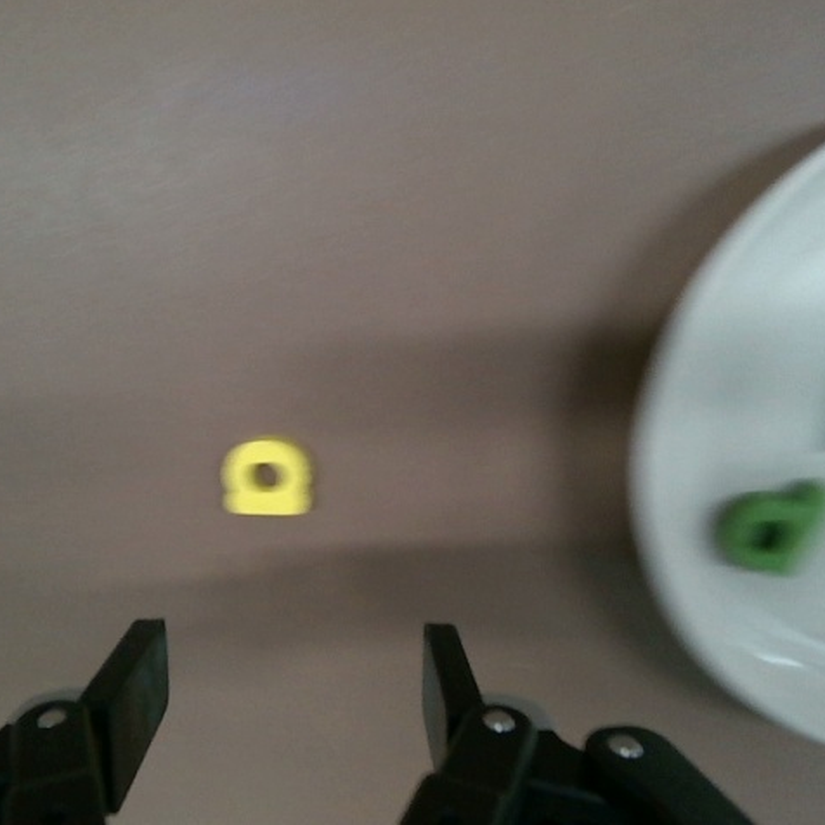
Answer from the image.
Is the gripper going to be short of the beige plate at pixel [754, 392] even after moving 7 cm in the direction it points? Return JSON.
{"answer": false}

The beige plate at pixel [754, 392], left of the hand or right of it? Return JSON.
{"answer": "right"}

